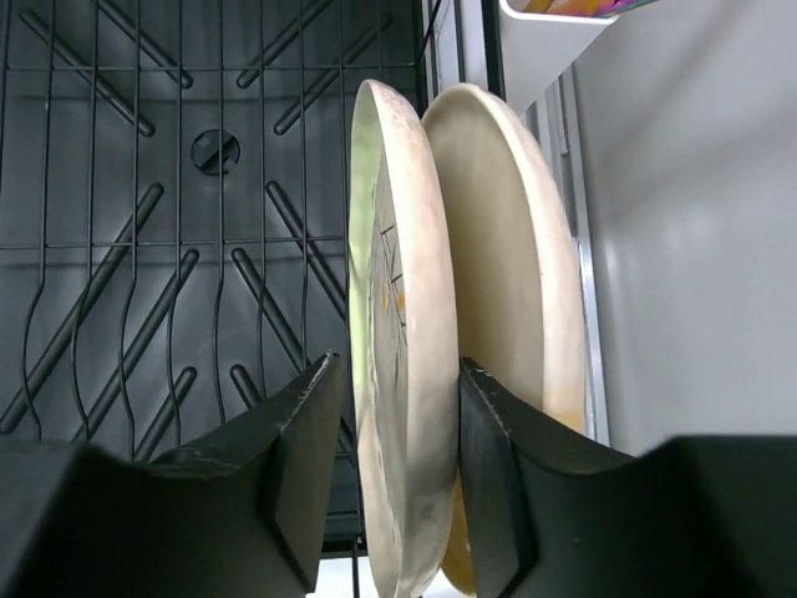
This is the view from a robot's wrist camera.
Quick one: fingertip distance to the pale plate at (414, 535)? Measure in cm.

4.7

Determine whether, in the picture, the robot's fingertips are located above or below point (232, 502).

above

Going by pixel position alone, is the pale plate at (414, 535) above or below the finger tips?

below

